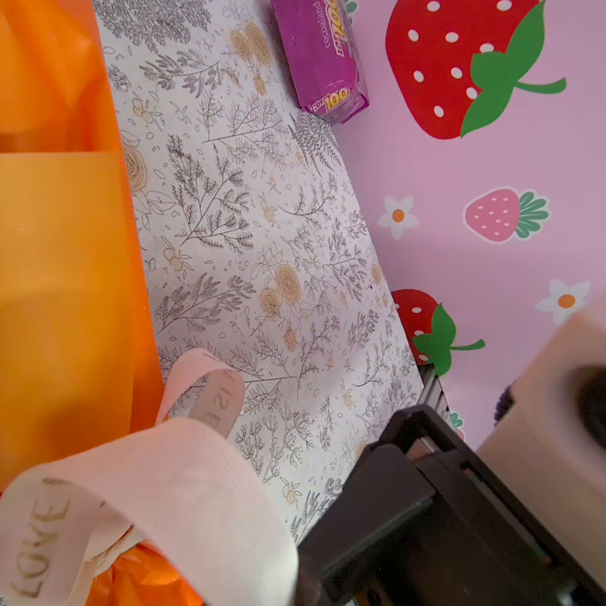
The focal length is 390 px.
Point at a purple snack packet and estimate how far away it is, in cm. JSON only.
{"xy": [310, 10], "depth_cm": 43.4}
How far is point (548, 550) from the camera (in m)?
0.106
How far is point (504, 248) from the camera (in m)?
0.549
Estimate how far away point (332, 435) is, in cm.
40.2
